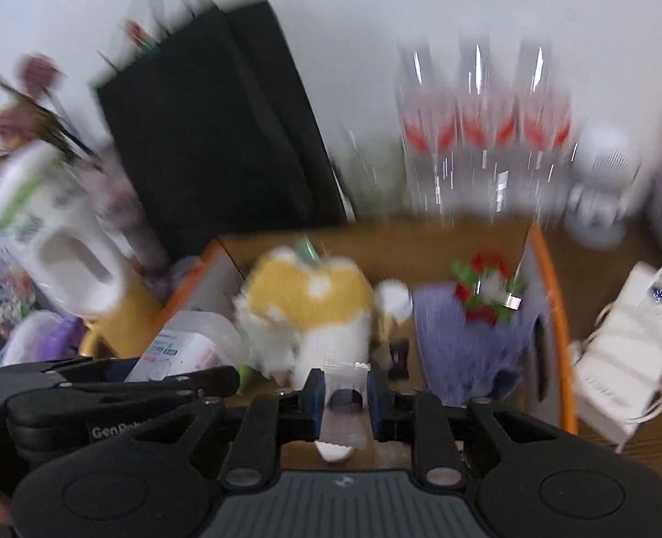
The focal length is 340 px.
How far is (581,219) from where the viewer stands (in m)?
0.317

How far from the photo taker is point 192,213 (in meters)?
0.417

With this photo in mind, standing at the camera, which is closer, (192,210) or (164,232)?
(192,210)

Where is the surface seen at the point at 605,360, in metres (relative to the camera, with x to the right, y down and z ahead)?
(0.196, 0.061, 0.177)

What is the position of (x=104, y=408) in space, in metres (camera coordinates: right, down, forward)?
(-0.086, 0.050, 0.099)

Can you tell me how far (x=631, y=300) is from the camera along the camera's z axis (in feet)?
0.643

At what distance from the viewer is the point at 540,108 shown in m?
0.258

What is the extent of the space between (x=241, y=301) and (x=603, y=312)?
31.4 centimetres

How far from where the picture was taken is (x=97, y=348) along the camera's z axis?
328mm

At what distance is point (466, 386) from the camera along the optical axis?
8.59 inches

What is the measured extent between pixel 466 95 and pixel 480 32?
79 mm

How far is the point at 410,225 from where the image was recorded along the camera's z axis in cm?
29.5

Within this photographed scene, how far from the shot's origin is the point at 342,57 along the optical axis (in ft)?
1.095

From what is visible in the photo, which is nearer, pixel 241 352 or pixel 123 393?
pixel 123 393

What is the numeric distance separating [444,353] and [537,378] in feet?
0.259

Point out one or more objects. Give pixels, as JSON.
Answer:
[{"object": "small clear packet", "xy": [345, 405]}]

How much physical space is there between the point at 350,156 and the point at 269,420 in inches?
14.84

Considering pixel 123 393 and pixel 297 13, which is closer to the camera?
pixel 123 393
